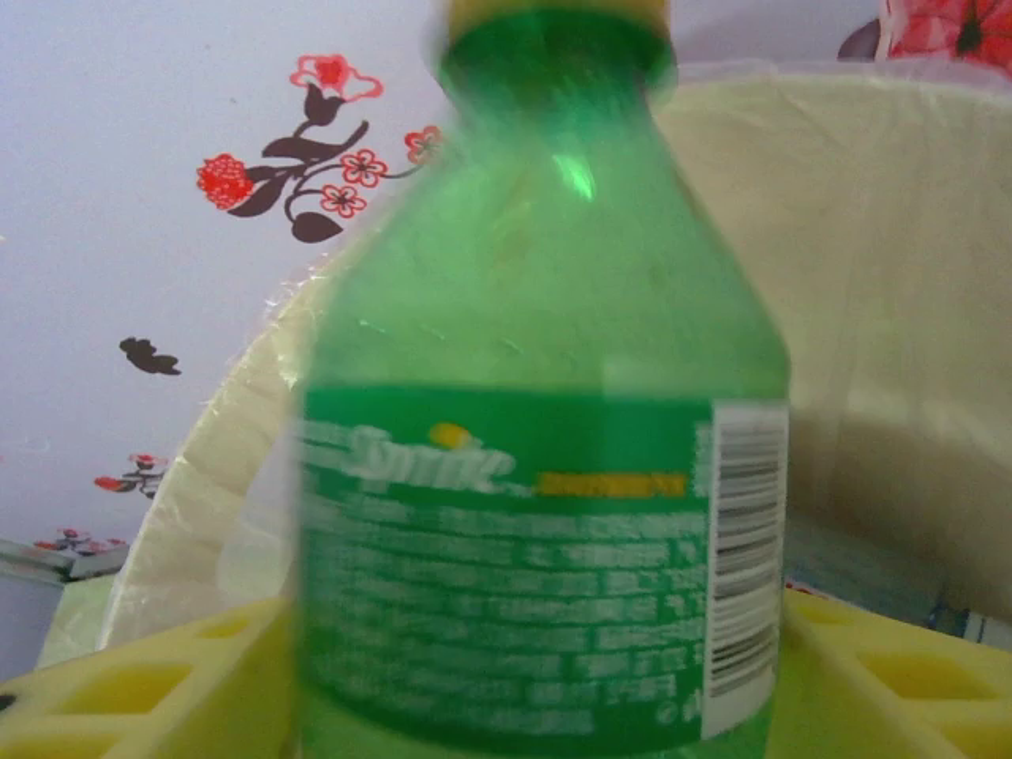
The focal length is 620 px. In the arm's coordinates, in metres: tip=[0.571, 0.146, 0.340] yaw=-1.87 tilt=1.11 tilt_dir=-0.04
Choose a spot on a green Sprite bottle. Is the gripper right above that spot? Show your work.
Green Sprite bottle: pixel (538, 476)
Spot straight below the gripper: (522, 621)
Error right in the picture: about 0.019 m
Error up in the picture: about 0.005 m
Picture right, in the arm's axes = (cos(yaw), sin(yaw)) = (cos(-1.87), sin(-1.87)) = (-0.295, -0.956)
Picture up, in the arm's axes = (-sin(yaw), cos(yaw)) = (0.956, -0.295)
Move = error right * picture right + error up * picture up = 0.019 * (-0.295, -0.956) + 0.005 * (0.956, -0.295) = (-0.001, -0.020) m
Target = tip + move = (0.571, 0.146) + (-0.001, -0.020) = (0.570, 0.126) m
Distance to move = sqrt((-0.001)^2 + (-0.020)^2) = 0.02002 m
Lined up (within 0.02 m)? 0.02002 >= 0.02, so no
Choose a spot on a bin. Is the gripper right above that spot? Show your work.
Bin: pixel (902, 317)
Spot straight below the gripper: (522, 621)
Error right in the picture: about 0.083 m
Error up in the picture: about 0.097 m
Picture right, in the arm's axes = (cos(yaw), sin(yaw)) = (cos(-1.87), sin(-1.87)) = (-0.295, -0.956)
Picture up, in the arm's axes = (-sin(yaw), cos(yaw)) = (0.956, -0.295)
Move = error right * picture right + error up * picture up = 0.083 * (-0.295, -0.956) + 0.097 * (0.956, -0.295) = (0.068, -0.108) m
Target = tip + move = (0.571, 0.146) + (0.068, -0.108) = (0.639, 0.038) m
Distance to move = sqrt(0.068^2 + (-0.108)^2) = 0.128 m
Lined up (within 0.02 m)? 0.128 >= 0.02, so no
